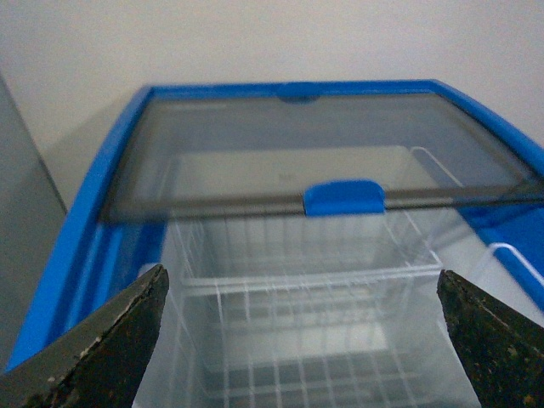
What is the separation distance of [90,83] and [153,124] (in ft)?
0.650

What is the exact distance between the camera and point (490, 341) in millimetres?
78

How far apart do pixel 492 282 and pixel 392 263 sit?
25.5 centimetres

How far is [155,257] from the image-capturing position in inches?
14.96

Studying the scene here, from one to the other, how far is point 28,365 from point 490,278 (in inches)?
18.75

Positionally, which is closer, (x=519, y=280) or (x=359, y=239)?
(x=519, y=280)

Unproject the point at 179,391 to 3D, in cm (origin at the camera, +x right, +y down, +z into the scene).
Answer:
(-10.7, 21.2, 39.1)

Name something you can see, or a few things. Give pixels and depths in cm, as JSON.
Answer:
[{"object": "fridge", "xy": [86, 229], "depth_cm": 30.2}]

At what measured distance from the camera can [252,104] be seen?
0.529 metres

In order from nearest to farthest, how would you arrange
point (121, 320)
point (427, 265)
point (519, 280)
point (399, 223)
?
1. point (121, 320)
2. point (519, 280)
3. point (427, 265)
4. point (399, 223)

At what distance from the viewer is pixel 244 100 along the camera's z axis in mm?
539

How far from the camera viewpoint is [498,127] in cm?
46.0

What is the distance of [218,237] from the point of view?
0.687 m

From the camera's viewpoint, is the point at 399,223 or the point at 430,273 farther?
the point at 399,223

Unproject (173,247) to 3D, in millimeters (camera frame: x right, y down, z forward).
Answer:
(-128, 51, 444)

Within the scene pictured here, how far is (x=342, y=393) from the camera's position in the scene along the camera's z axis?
1.703 feet

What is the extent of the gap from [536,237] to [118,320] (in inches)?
17.08

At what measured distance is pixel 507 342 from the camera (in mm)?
73
